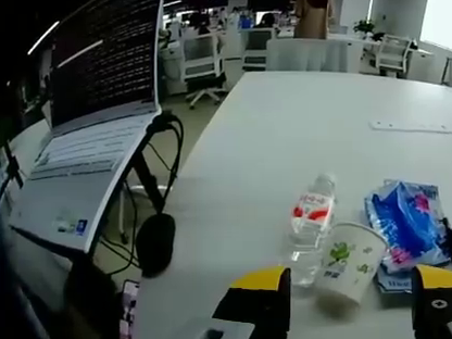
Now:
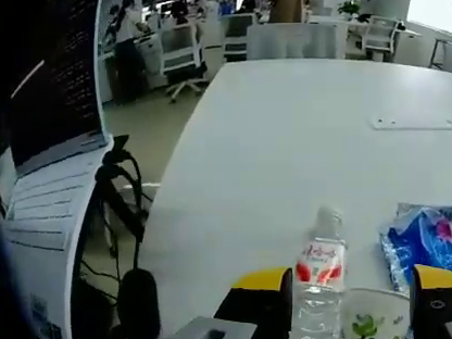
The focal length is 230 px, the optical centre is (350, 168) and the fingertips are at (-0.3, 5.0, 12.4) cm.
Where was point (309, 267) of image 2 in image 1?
[302, 208]
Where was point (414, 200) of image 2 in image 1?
[398, 178]
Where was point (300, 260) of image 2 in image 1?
[296, 204]
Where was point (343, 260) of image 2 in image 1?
[331, 207]
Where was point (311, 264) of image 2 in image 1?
[304, 205]
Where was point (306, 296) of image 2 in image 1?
[297, 228]
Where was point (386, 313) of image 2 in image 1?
[357, 242]
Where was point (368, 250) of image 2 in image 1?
[355, 214]
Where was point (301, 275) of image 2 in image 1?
[295, 213]
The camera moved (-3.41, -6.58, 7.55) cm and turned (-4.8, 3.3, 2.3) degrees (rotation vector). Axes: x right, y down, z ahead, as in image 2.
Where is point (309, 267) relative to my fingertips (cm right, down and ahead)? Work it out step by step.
Match in image 1: (302, 208)
Lens distortion: too large to triangulate
Estimated depth ≈ 20.4 cm
Right of the camera ≈ -4.0 cm
Down from the camera ≈ 9.5 cm
From the fingertips = (right, down, depth) − fingertips = (-4.0, 9.5, 20.4) − (-0.3, 5.0, 12.4) = (-3.7, 4.5, 8.0) cm
If I closed now, would that point be between the fingertips? no
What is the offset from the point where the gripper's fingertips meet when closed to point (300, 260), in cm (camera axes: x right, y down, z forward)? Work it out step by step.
Match in image 1: (296, 204)
Lens distortion: too large to triangulate
Estimated depth ≈ 21.4 cm
Right of the camera ≈ -5.1 cm
Down from the camera ≈ 9.3 cm
From the fingertips = (right, down, depth) − fingertips = (-5.1, 9.3, 21.4) − (-0.3, 5.0, 12.4) = (-4.8, 4.3, 9.0) cm
If I closed now, would that point be between the fingertips? no
